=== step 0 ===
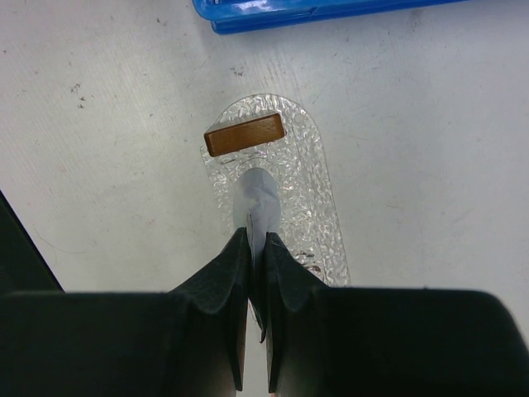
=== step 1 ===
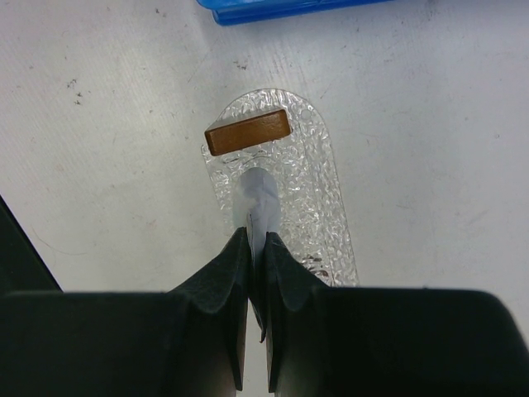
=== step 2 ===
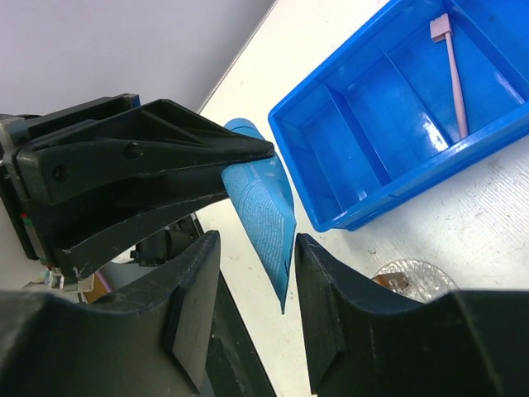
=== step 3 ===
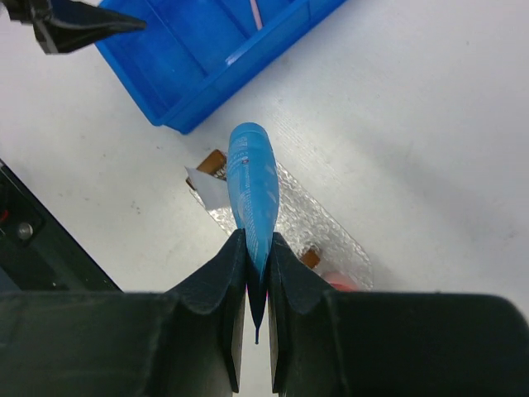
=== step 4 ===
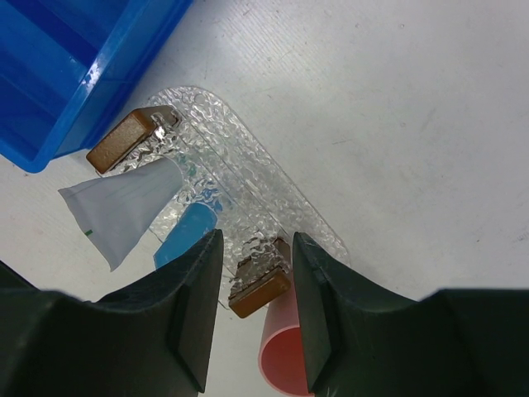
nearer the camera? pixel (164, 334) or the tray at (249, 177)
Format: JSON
{"result": "pixel (164, 334)"}
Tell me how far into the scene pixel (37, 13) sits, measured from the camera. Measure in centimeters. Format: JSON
{"result_cm": 29.1}
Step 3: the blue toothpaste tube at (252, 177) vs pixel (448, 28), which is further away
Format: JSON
{"result": "pixel (448, 28)"}
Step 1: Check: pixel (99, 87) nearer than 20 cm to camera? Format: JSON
{"result": false}
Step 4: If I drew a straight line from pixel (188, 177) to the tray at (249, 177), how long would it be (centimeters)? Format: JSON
{"result_cm": 7.9}
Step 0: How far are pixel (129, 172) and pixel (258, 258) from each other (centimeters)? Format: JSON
{"result_cm": 25.1}
